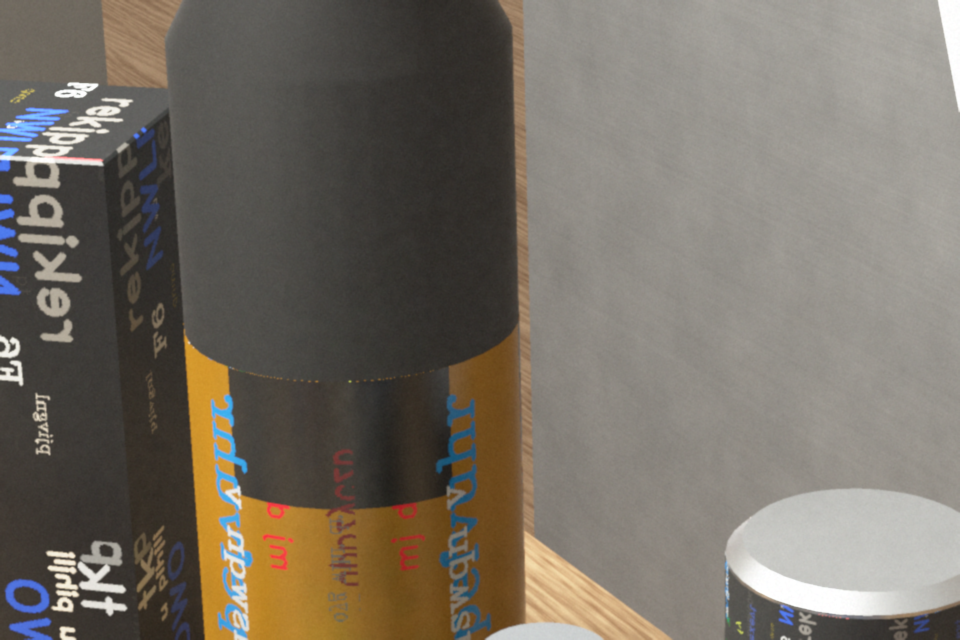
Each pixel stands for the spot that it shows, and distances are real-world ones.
How far apart, point to point, are pixel (5, 158) and pixel (132, 194)? Reply in plain English.

The distance is about 36 mm.

Need depth of pixel (714, 606) from the camera. Reply in plain English.

Estimated at 1759 mm.

Tell me the distance from the viewpoint to pixel (856, 577). Reply in plain English.

About 672 mm.

Need the closer of pixel (132, 194) and pixel (529, 403) to the camera. Reply in plain English.

Pixel (132, 194) is closest.

What's the camera's distance to pixel (278, 614)? Reply in plain English.

Roughly 735 mm.

I'd like to know which is nearer the camera: pixel (5, 158) or pixel (830, 476). Reply in plain English.

I'd say pixel (5, 158).

